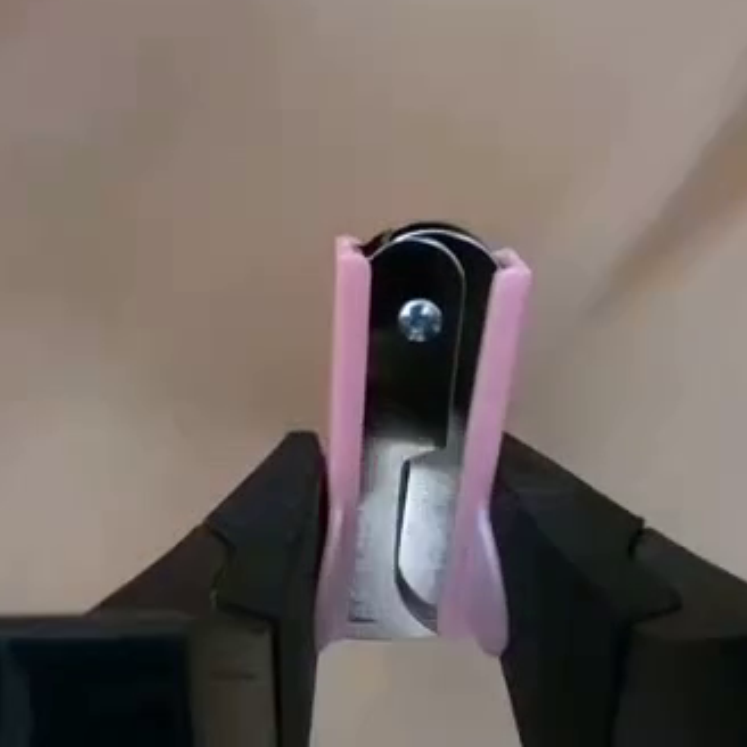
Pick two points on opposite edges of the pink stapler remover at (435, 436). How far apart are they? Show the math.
True size ≈ 2.0 cm
Endpoints: (330, 430), (500, 440)
Size in the image = √((500 − 330)² + (440 − 430)²) = 170 px
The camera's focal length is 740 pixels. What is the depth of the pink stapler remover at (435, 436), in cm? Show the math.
Depth = focal length × true size / size in the image = 740 × 2.0 / 170 = 8.7 cm
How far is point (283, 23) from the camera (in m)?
0.095
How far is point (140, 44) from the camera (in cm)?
9.3
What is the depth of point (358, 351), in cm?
8.4
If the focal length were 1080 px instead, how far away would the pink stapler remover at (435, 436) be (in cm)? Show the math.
Depth = focal length × true size / size in the image = 1080 × 2.0 / 170 = 12.7 cm
